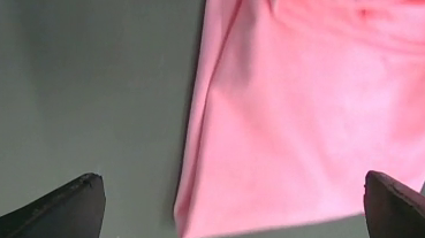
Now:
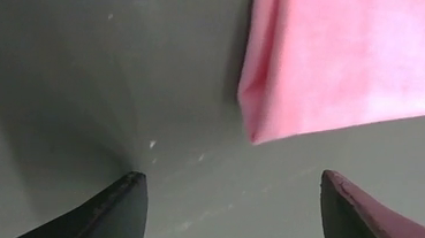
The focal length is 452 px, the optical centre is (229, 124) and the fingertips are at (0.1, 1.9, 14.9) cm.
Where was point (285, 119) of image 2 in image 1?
[203, 226]
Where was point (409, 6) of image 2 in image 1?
[280, 161]
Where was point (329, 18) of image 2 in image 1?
[229, 170]
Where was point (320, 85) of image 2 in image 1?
[226, 206]
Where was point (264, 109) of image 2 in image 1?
[189, 219]
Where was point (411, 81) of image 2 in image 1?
[289, 203]
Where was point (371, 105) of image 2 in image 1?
[262, 218]
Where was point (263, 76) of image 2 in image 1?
[188, 201]
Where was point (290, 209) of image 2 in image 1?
out of view
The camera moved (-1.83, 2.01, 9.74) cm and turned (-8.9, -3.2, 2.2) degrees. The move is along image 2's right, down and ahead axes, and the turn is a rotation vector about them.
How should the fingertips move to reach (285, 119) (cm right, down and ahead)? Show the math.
In image 1: (203, 226)
Lens distortion: small
Corrected for the turn = (203, 226) rotated by (8.9, 3.2, -2.2) degrees = (231, 154)
Shift in x = 231 - 285 = -54 px
Pixels from centre = 231 - 229 = 2 px
Depth = (focal length * move right - pixels from centre * move ahead) / shift = (452 * (-1.83) - 2 * 9.74) / (-54) = (-827.16 - 19.48) / (-54) = -846.64 / (-54) = 15.7 cm
Right of the camera = (x - centre x) * depth / focal length = (285 - 229) * 15.7 / 452 = 1.9 cm
Down from the camera = (y - centre y) * depth / focal length = (119 - 124) * 15.7 / 452 = -0.2 cm
From the fingertips = (right, down, depth) - fingertips = (1.9, -0.2, 15.7) - (0.1, 1.9, 14.9) = (1.8, -2.1, 0.8) cm
If I closed now, would that point be between the fingertips? no
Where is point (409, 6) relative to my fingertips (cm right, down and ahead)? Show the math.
In image 1: (280, 161)
Lens distortion: small
Corrected for the turn = (280, 161) rotated by (8.9, 3.2, -2.2) degrees = (306, 88)
Shift in x = 306 - 409 = -103 px
Pixels from centre = 306 - 229 = 77 px
Depth = (focal length * move right - pixels from centre * move ahead) / shift = (452 * (-1.83) - 77 * 9.74) / (-103) = (-827.16 - 749.98) / (-103) = -1577.14 / (-103) = 15.3 cm
Right of the camera ~ 6.2 cm
Down from the camera ~ -4.1 cm
From the fingertips = (right, down, depth) - fingertips = (6.2, -4.1, 15.3) - (0.1, 1.9, 14.9) = (6.1, -6.0, 0.4) cm
If I closed now, would that point be between the fingertips? no
